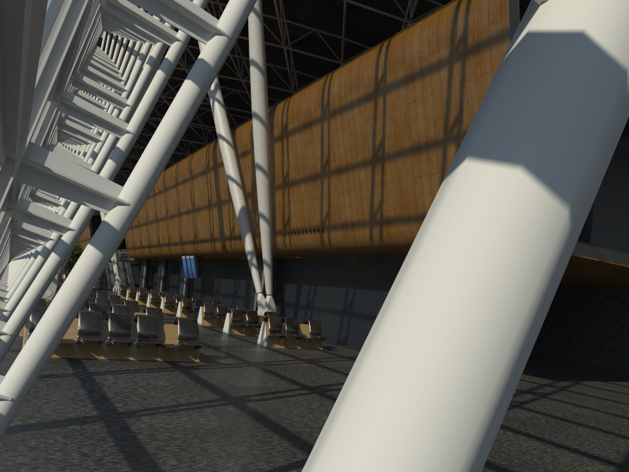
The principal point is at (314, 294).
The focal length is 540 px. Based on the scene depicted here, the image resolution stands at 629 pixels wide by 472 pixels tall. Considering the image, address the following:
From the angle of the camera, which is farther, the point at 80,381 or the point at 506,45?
the point at 506,45

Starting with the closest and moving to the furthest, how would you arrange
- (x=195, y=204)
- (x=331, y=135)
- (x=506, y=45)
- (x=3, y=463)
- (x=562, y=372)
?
(x=3, y=463), (x=506, y=45), (x=331, y=135), (x=562, y=372), (x=195, y=204)

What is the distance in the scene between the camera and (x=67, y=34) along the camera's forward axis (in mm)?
2730

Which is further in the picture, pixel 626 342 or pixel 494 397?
pixel 626 342

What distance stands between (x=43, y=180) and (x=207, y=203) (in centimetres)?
2398

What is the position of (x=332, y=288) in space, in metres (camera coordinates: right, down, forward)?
(0.64, -0.23, 19.94)

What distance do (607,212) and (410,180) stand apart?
37.6 feet

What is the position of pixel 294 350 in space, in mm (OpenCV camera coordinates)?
(-567, 1585, 15392)

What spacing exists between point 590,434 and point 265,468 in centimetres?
555

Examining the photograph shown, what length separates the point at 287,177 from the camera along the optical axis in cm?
1863

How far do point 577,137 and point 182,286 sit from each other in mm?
34908

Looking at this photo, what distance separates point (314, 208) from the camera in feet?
56.9

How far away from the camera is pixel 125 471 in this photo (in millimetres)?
4569

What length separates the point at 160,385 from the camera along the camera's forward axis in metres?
8.40

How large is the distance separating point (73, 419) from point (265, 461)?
232 centimetres

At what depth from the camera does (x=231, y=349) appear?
14.1 metres

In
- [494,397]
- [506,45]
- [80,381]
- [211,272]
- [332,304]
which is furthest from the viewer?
[211,272]

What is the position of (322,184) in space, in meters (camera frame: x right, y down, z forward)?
(0.24, -3.40, 16.70)

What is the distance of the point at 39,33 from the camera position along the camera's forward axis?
4.00 ft

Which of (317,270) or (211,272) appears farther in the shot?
(211,272)

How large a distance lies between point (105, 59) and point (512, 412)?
54.1 ft

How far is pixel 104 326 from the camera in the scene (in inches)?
413

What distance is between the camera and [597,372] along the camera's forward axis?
18.9 m
